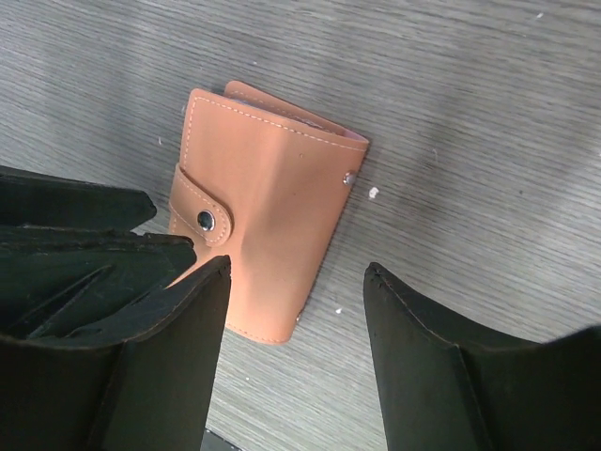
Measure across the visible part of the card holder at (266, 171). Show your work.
Physical size ≈ 7.8 cm
Edge pixels: (172, 181), (328, 243)
Apparent size = √((328 − 172)² + (243 − 181)²) = 168 px
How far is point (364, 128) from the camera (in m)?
0.15
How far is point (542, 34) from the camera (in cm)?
12.3
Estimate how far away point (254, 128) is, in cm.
14.9
